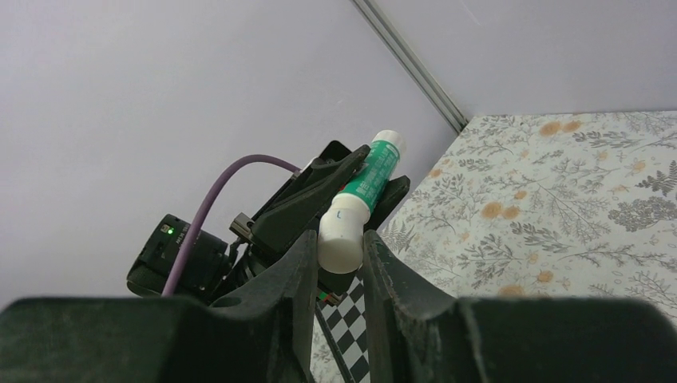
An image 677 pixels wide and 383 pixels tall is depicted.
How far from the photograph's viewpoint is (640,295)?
0.39 meters

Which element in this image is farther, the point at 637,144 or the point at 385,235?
the point at 385,235

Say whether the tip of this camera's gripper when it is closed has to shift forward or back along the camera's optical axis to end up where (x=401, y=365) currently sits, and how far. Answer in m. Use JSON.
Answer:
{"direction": "back", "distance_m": 0.090}

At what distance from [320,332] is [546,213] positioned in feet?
1.65

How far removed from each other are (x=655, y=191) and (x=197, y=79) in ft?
2.51

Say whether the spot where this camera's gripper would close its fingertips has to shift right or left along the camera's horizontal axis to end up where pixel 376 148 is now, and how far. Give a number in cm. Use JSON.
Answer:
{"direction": "right", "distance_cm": 1.9}

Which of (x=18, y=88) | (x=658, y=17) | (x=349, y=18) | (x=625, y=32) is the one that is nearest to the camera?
(x=658, y=17)

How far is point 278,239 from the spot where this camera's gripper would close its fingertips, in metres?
0.06

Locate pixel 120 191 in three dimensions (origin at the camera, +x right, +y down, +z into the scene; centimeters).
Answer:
(-42.5, -0.7, 65.7)

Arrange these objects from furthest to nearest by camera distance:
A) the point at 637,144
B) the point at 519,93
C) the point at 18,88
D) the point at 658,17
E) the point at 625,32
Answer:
the point at 519,93 → the point at 18,88 → the point at 637,144 → the point at 625,32 → the point at 658,17

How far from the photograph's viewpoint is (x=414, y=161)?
2.982 ft

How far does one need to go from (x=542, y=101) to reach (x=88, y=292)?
96.6 cm

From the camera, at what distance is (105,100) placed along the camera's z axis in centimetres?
62.0

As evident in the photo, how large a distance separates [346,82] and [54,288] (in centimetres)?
72.1

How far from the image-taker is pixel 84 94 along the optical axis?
1.990 feet

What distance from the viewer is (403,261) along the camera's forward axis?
71.3 centimetres

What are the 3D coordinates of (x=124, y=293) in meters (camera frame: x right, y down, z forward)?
(-0.439, 0.198, 0.692)

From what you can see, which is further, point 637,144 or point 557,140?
point 557,140

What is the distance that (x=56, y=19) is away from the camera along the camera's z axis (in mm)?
573

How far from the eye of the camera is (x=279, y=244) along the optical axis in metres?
0.19

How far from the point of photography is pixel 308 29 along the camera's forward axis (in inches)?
29.04

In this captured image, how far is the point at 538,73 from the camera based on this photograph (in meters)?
0.62

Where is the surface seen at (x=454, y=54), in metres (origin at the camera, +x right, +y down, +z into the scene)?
(0.240, -0.299, 0.730)

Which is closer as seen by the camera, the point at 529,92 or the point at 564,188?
the point at 564,188

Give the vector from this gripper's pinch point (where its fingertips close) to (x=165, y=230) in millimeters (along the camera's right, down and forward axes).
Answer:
(-127, 7, 99)

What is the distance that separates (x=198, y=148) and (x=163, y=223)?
487mm

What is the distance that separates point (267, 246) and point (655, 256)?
1.524 ft
